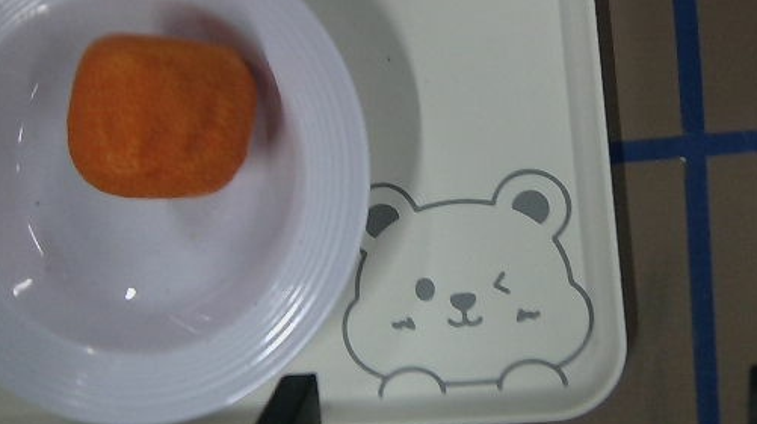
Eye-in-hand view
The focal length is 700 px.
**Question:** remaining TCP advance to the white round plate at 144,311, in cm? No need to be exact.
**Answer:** 17 centimetres

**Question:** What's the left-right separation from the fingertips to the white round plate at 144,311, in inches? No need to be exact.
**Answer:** 7 inches to the left

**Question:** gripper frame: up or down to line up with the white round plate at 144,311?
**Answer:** down

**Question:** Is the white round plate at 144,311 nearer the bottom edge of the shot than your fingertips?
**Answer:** no

